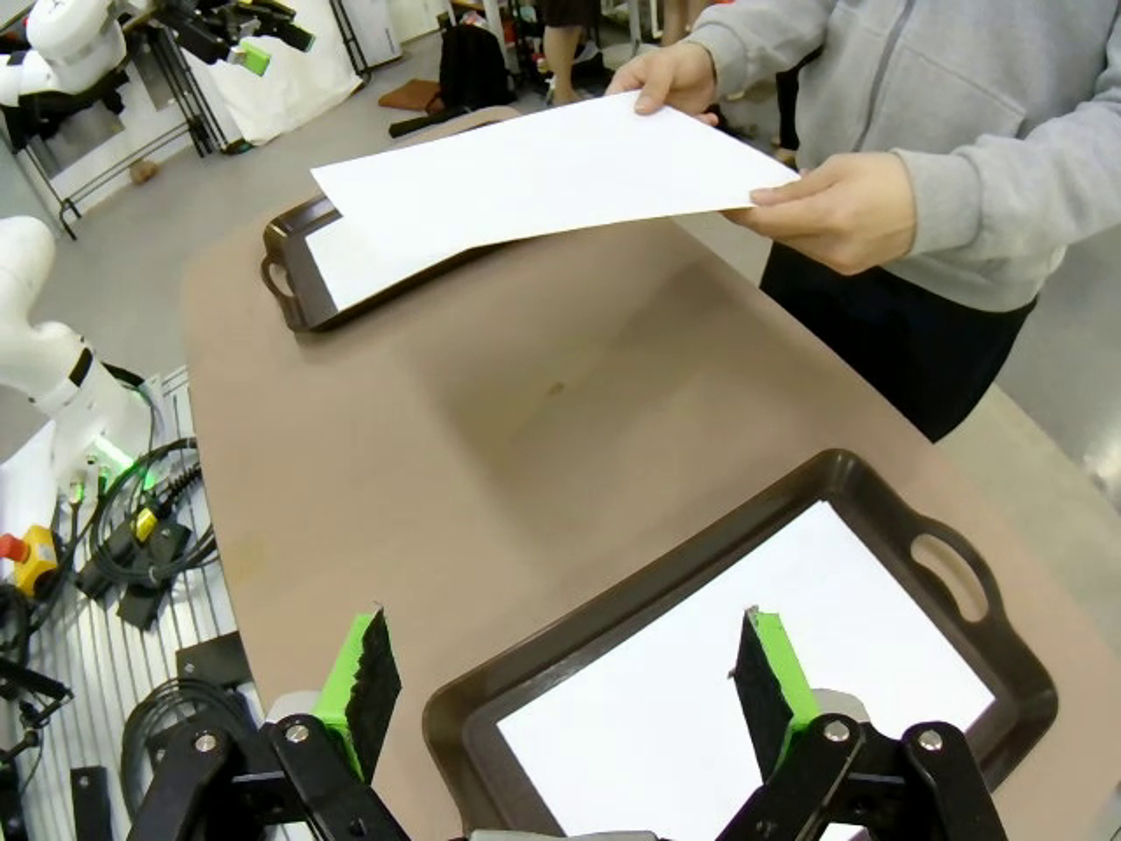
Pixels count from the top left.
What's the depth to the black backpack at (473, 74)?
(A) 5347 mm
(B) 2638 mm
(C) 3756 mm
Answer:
B
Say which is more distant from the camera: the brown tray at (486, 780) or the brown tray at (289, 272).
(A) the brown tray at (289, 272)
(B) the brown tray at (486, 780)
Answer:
A
